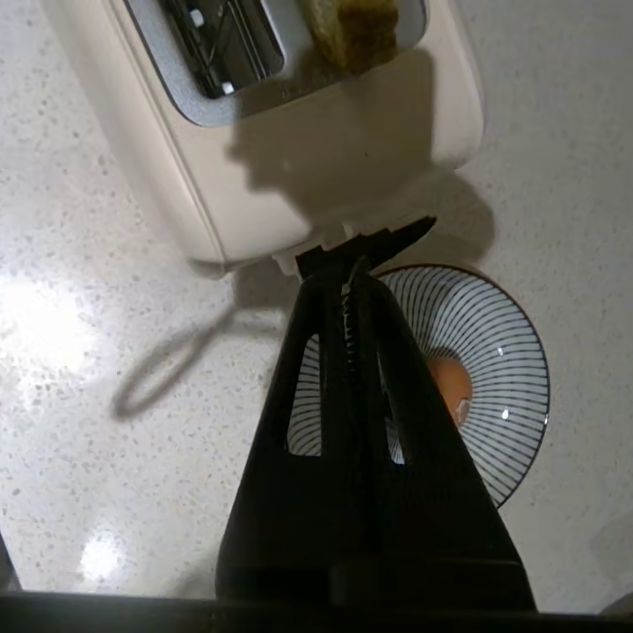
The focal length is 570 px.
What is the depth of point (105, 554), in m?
0.351
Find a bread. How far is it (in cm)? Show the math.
Pixel: (345, 32)
Edges: (313, 36), (395, 36)
Span in pixels = 395 - 313 = 82 px
Real span ~ 2.6 cm
Depth = focal length * real span / span in pixels = 570 * 2.6 / 82 = 18.1 cm
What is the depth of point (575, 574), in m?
0.437
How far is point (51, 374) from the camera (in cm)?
33.3
